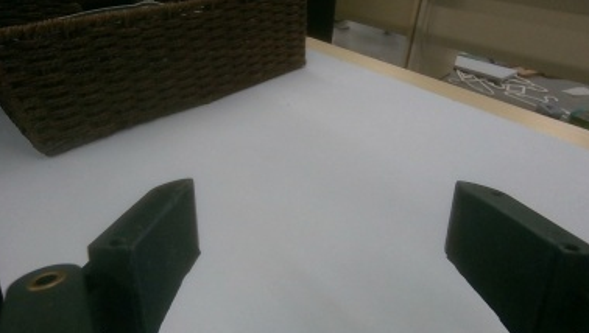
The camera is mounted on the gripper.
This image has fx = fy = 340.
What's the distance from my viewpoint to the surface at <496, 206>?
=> About 3.2 in
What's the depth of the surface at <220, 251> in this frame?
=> About 9.9 in
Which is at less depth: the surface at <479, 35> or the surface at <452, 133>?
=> The surface at <452, 133>
